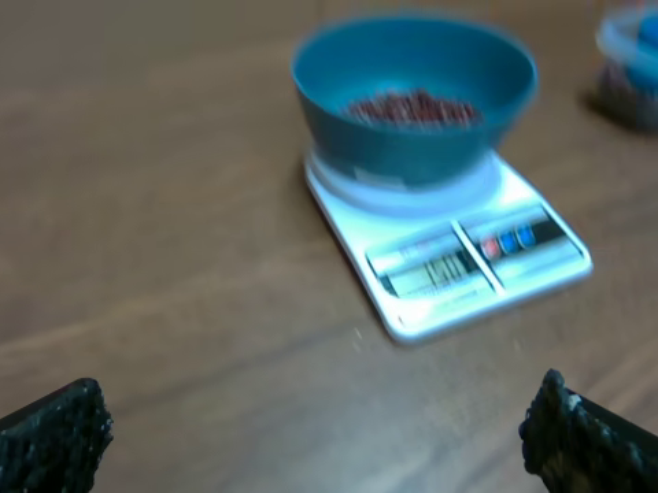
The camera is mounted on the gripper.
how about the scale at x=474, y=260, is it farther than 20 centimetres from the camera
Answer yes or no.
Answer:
yes
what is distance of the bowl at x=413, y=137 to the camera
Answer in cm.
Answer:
approx. 26.0 centimetres
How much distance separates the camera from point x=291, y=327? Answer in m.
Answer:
approx. 0.290 metres
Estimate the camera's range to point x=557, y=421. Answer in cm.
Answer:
approx. 8.8 centimetres
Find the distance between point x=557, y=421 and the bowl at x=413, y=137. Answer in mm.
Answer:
approx. 198 millimetres
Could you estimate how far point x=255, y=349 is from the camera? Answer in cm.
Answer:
approx. 28.0 centimetres
